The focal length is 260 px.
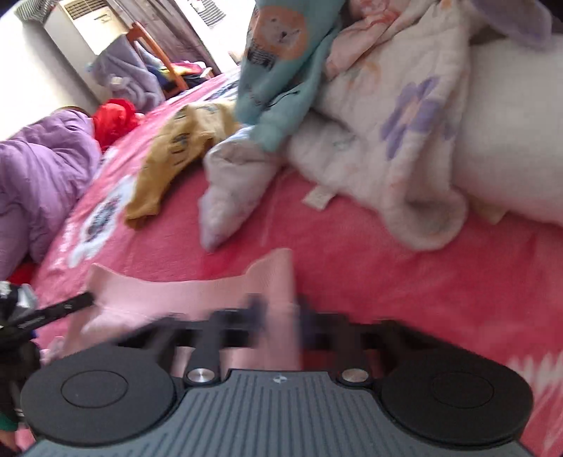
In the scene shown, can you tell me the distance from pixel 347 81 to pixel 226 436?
215 mm

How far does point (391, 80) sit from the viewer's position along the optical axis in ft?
0.430

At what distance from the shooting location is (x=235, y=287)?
0.167m

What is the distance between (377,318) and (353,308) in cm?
1.7

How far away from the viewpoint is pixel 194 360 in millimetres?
63

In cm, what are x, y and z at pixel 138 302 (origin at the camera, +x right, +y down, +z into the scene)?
(-12.0, 5.5, 19.7)

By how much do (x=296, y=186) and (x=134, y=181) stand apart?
0.386 meters

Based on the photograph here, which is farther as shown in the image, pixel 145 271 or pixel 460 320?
pixel 145 271

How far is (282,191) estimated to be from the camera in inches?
9.26

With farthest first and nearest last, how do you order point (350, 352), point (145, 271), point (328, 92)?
point (145, 271) → point (328, 92) → point (350, 352)

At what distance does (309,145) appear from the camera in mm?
214

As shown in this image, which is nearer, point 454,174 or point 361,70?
point 454,174

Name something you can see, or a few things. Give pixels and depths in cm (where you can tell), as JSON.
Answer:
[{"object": "pink garment", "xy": [197, 292], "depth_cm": 17.9}, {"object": "purple duvet", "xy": [39, 176]}]

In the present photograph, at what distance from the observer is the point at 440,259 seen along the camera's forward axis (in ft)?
0.459

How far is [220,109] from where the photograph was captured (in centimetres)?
30.9

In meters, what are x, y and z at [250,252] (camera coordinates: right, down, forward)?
(-0.023, 0.012, 0.211)

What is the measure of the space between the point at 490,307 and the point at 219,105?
0.361m

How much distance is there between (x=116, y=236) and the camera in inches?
13.76
